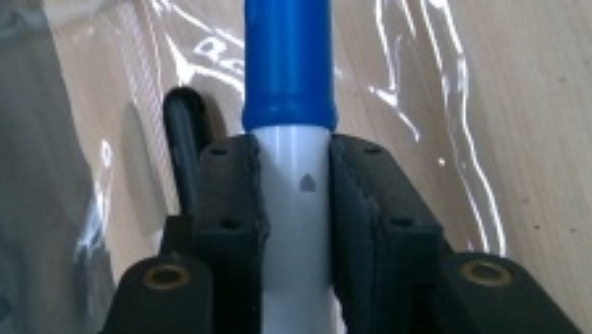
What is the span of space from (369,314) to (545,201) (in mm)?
123

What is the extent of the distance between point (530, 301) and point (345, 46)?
13.9 centimetres

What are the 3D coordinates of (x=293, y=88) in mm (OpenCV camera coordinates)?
(-1, -15, 106)

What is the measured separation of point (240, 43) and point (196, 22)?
0.064 feet

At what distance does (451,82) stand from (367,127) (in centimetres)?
3.0

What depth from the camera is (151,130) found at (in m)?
0.212

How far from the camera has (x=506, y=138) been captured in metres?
0.185

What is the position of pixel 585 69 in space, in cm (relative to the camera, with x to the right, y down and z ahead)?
(8.7, -3.0, 18.0)

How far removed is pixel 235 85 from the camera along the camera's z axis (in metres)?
0.205

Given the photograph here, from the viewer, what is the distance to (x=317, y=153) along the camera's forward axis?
0.338 ft

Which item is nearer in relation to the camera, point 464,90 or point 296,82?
point 296,82

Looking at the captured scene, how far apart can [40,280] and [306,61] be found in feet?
0.625

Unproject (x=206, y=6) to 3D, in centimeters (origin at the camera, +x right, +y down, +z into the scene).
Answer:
(-3.3, -5.9, 20.7)

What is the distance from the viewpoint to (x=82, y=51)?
21.9cm

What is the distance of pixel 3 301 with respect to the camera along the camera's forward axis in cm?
23.8

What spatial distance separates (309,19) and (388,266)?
0.056m

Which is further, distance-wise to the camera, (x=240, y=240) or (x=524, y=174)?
(x=524, y=174)

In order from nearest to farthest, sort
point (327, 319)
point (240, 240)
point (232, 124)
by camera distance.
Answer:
1. point (240, 240)
2. point (327, 319)
3. point (232, 124)

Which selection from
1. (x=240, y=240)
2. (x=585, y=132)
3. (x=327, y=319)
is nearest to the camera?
(x=240, y=240)

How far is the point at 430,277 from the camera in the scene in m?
0.077

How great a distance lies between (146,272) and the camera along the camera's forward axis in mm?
71

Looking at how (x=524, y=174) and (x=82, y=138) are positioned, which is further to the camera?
(x=82, y=138)

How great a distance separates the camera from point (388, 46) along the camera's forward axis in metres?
0.193
